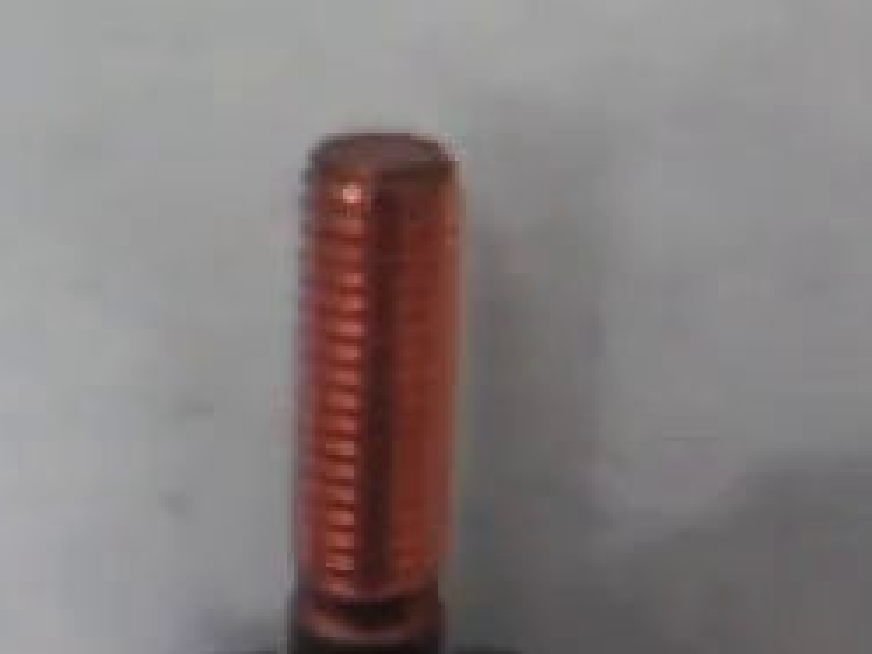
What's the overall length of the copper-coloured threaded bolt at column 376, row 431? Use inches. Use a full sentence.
Measured along its longest side, the copper-coloured threaded bolt at column 376, row 431 is about 1.2 in.
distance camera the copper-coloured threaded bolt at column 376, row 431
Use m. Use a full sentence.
The depth of the copper-coloured threaded bolt at column 376, row 431 is 0.100 m.
